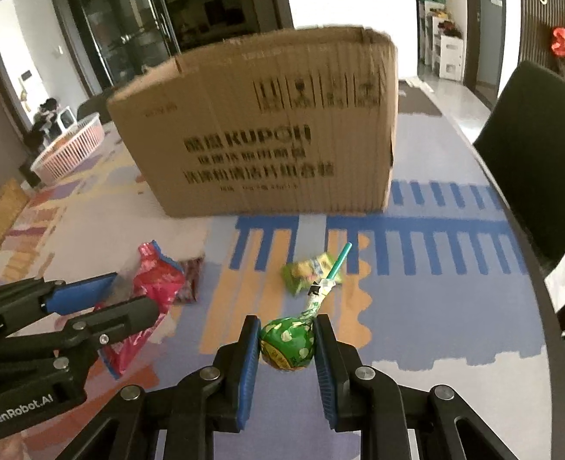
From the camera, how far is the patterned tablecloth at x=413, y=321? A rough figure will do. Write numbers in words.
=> Sixteen centimetres
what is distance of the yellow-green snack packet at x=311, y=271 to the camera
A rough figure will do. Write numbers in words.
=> Nineteen centimetres
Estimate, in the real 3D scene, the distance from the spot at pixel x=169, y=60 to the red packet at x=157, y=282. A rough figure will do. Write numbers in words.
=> Twenty-eight centimetres
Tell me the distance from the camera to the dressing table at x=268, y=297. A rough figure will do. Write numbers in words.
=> Not in frame
